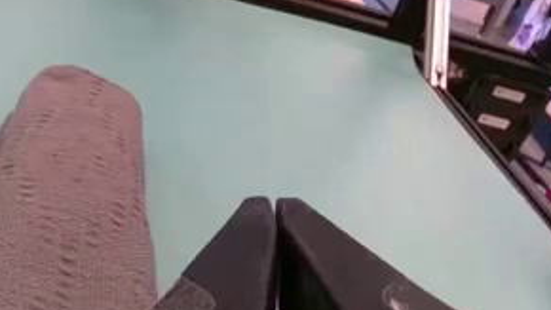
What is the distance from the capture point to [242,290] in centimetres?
7.2

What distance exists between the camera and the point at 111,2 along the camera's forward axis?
2.057 feet

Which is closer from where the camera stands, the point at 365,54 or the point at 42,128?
the point at 42,128

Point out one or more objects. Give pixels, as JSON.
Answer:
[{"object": "towel", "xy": [50, 212]}]

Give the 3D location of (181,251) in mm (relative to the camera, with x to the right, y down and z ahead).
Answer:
(-55, 55, 353)

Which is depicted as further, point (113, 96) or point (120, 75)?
point (120, 75)

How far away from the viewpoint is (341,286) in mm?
74

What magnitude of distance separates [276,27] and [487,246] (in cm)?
37.1

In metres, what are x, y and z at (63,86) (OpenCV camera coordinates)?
(-0.127, -0.041, 0.355)

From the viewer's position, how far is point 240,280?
0.245 feet

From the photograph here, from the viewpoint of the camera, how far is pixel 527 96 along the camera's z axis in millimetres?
942

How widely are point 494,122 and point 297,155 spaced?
550 mm

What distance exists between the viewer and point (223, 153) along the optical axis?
0.456 m

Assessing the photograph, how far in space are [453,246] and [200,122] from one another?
207mm

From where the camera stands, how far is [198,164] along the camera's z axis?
0.433m

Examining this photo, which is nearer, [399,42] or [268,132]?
[268,132]

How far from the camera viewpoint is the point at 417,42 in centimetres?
82.3

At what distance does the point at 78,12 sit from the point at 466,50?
0.539 metres
